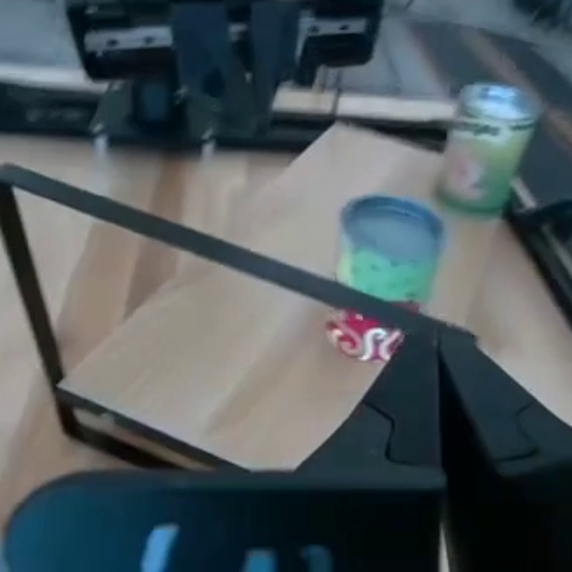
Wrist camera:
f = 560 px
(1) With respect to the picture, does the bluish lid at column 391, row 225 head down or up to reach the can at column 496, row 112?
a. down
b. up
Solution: b.
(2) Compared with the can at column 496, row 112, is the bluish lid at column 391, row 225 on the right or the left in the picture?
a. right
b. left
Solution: b.
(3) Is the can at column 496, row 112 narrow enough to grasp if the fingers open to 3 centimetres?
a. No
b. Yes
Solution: a.
